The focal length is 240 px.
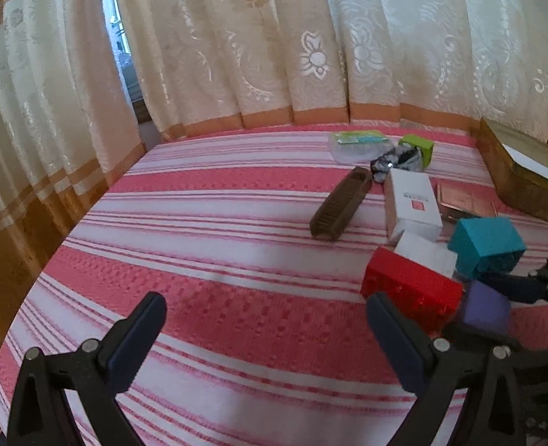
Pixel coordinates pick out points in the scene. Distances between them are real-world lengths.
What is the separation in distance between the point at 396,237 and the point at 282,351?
121 millimetres

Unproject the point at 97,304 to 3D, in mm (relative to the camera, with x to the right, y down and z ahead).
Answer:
(-164, 77, 172)

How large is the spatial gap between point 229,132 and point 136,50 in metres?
0.264

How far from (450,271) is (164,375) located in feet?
0.666

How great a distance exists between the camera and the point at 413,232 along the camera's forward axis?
0.542ft

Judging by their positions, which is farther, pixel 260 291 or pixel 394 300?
pixel 260 291

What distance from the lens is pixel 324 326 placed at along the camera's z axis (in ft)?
0.463

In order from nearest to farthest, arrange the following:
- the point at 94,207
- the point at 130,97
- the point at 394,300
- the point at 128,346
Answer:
the point at 128,346
the point at 394,300
the point at 94,207
the point at 130,97

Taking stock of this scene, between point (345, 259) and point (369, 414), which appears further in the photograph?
point (345, 259)

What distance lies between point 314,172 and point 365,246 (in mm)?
123

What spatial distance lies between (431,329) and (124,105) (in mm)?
546

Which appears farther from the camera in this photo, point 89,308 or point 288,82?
point 288,82

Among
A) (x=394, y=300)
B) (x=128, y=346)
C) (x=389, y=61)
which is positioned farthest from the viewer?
(x=389, y=61)

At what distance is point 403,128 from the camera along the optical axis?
0.353 m

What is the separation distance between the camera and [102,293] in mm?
181

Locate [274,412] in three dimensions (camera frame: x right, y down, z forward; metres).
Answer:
(0.001, 0.105, 0.104)

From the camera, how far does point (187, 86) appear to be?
36.8 cm

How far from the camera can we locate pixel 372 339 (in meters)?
0.128

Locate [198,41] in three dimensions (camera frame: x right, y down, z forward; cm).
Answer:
(-12.3, -30.4, 30.5)

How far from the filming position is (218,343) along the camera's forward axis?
14.2 centimetres

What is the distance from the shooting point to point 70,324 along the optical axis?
154 millimetres

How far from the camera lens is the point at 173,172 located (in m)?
0.341

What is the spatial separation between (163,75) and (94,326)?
430 mm
